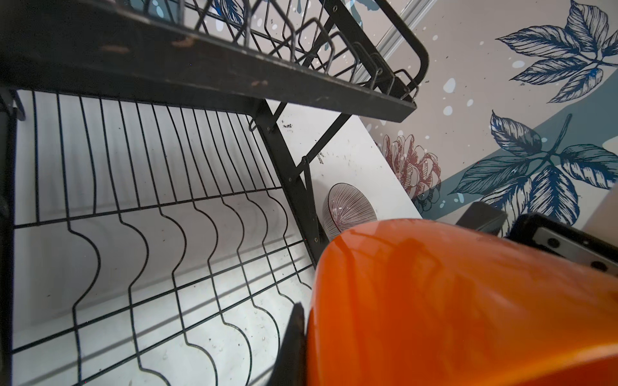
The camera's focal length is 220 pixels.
What's the depth of the spot at (393,208) in this frame? Report lengths in cm. Roughly is fine. Tell me briefly.
Its depth is about 57 cm.
What's the depth of the brown-striped bowl near (348,208) in this frame? Report lengths in cm. Roughly is fine. Tell me briefly.
Its depth is about 43 cm.
What's the depth of the spot at (273,123) in this frame? Report lengths in cm. Roughly is fine. Tell me briefly.
Its depth is about 36 cm.
What's the depth of the spot at (336,206) in this frame? Report lengths in cm. Roughly is fine. Tell me briefly.
Its depth is about 42 cm.
